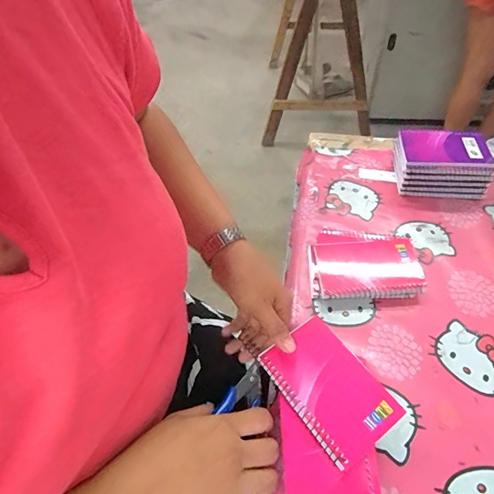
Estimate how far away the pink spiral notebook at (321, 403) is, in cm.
38.6
